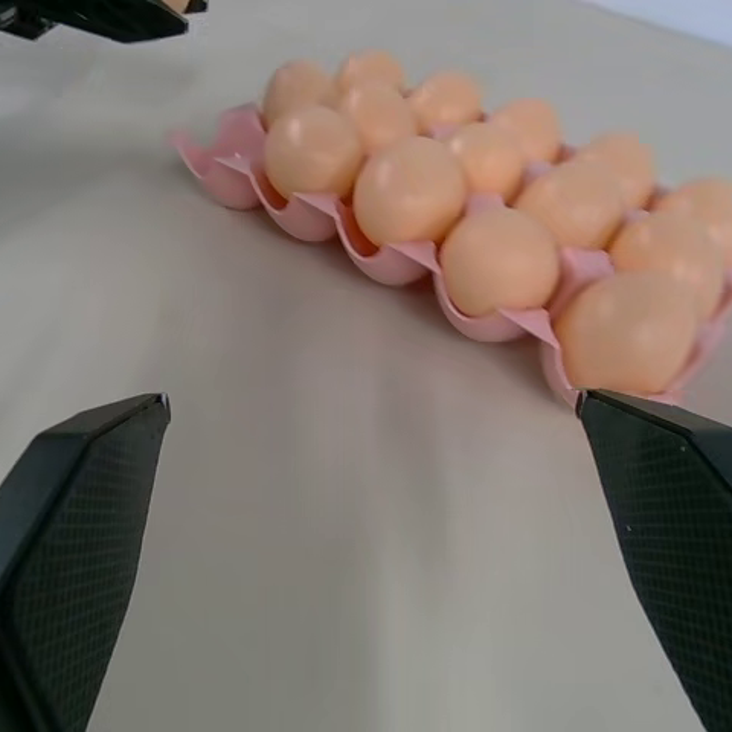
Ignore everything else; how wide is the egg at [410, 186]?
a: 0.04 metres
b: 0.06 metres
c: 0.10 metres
a
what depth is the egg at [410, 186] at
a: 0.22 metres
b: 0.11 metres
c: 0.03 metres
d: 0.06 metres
a
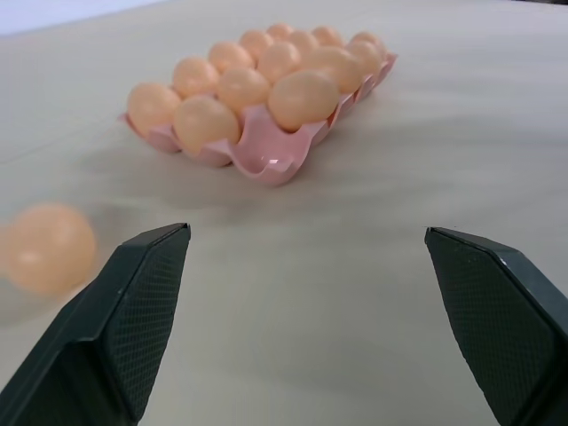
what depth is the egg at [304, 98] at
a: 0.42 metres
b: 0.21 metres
b
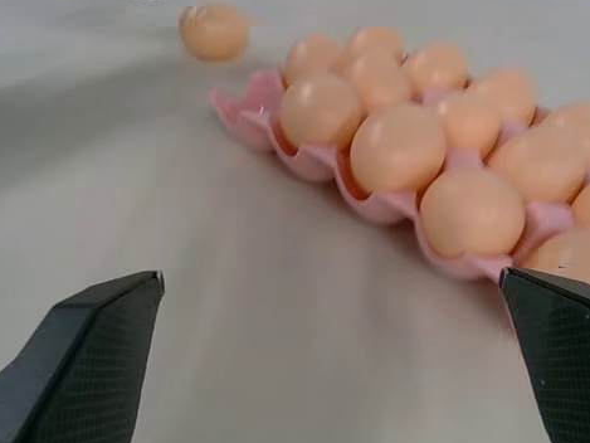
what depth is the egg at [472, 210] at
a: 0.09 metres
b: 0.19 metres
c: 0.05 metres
b
